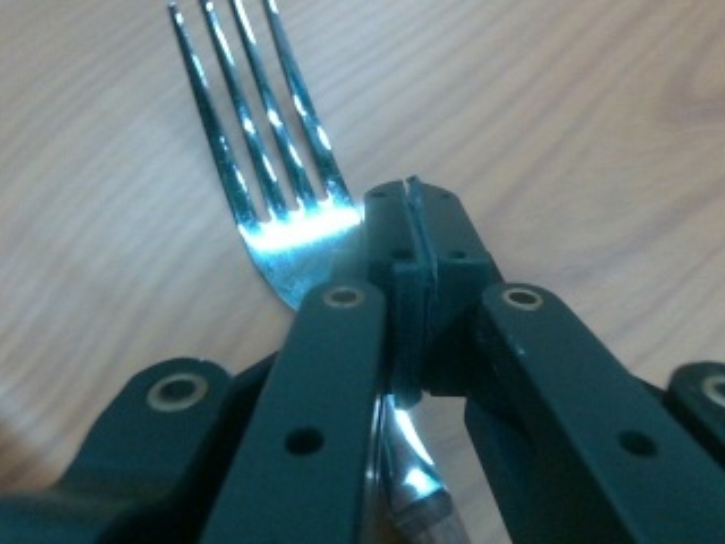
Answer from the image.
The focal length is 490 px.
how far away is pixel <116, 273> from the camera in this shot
0.097 metres

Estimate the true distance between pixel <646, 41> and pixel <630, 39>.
0.005 metres

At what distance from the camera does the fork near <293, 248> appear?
0.103 metres

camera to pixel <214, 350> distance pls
0.100 metres

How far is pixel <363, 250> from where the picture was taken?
0.087 metres

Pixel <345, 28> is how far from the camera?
0.107 metres

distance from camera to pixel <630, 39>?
0.121 metres

